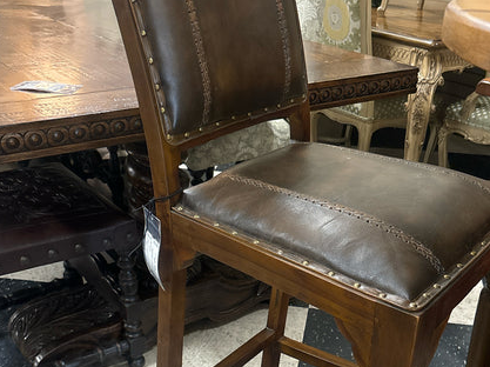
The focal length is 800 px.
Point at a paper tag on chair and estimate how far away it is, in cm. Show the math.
Position in the image: (152, 244)
Endpoints: (147, 207), (161, 288)
Span in the image = √((161 - 147)² + (288 - 207)²) = 82 px
Actual span ≈ 13.4 cm
Distance from the camera = focal length × actual span / span in the image = 800 × 13.4 / 82 = 130.7 cm
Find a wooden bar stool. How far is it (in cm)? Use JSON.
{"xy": [300, 219], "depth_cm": 114.8}
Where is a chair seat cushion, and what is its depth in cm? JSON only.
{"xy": [355, 214], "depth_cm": 113.5}
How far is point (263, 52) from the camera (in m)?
1.318
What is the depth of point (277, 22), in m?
1.335
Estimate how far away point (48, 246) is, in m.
1.651
